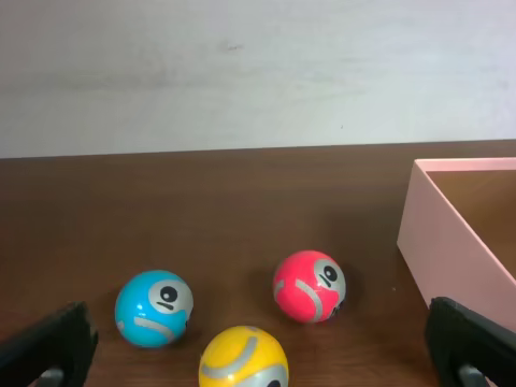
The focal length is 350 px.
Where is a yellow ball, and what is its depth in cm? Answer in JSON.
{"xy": [244, 361], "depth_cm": 20.8}
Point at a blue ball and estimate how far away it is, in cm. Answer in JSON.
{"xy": [153, 307], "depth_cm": 24.9}
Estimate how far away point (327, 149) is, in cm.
61.0
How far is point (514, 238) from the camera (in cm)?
37.0
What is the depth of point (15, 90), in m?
0.568
